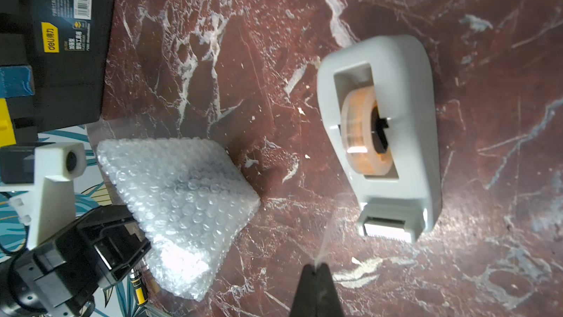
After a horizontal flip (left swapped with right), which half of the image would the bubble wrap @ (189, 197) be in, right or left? Right.
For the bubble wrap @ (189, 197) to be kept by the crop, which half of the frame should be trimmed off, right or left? Right.
